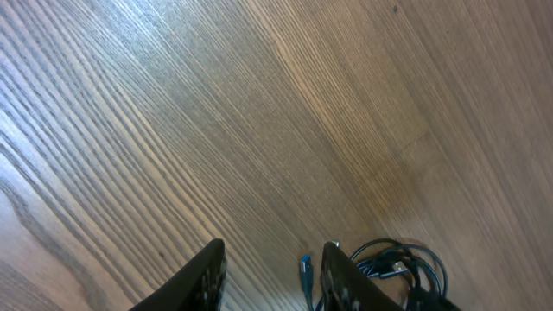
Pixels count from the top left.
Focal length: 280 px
> Next, the distance between the spot at x=55, y=234 and the spot at x=320, y=73. Give it in cm. Answer in a sentence.
The distance of the spot at x=55, y=234 from the spot at x=320, y=73 is about 26.0 cm.
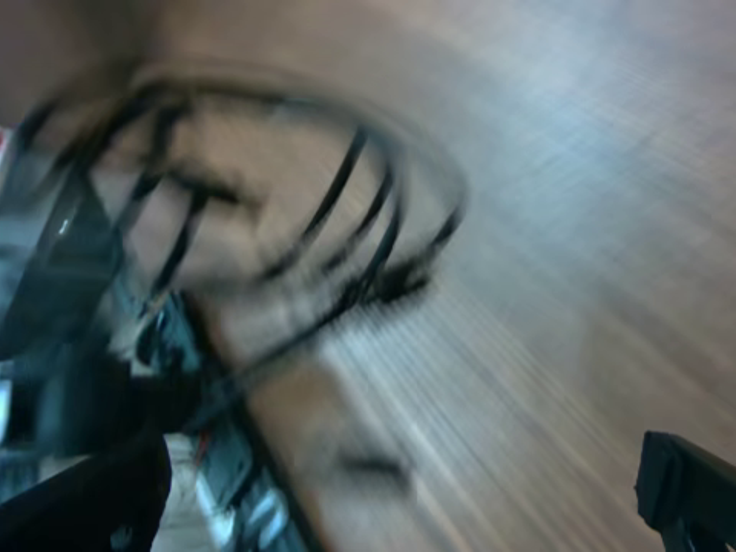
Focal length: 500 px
> Next, the distance between the spot at x=201, y=327 and the spot at x=310, y=55. Give it in cm. Answer in a sentence.
The distance of the spot at x=201, y=327 from the spot at x=310, y=55 is about 29.6 cm.
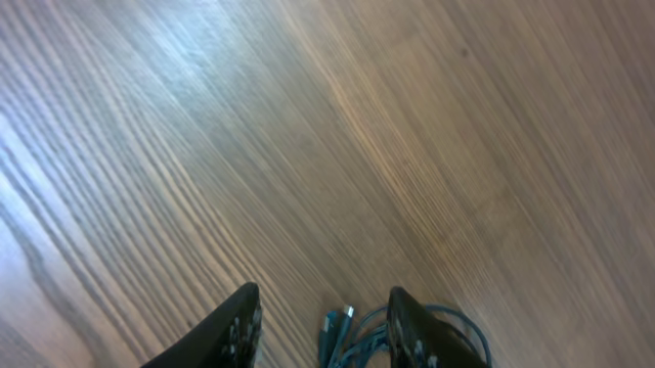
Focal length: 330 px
> Next, the distance between the spot at x=425, y=352 and the spot at x=630, y=300. Give it in cm. Answer in a sentence.
The distance of the spot at x=425, y=352 from the spot at x=630, y=300 is about 42.5 cm.
